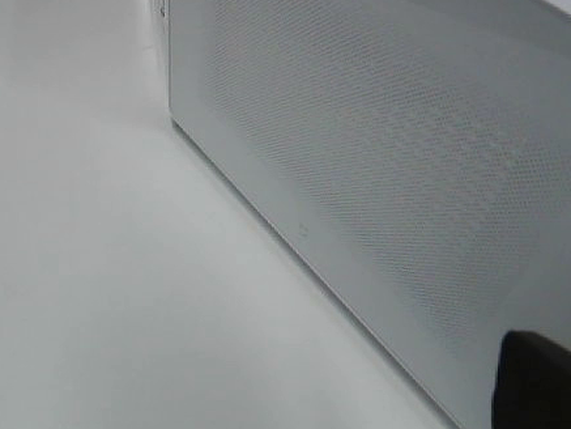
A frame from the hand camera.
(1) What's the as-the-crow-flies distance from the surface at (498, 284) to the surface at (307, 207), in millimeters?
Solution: About 137 mm.
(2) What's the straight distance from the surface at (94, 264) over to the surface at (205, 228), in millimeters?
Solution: About 80 mm.
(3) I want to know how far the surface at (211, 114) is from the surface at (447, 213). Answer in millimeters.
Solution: About 207 mm.
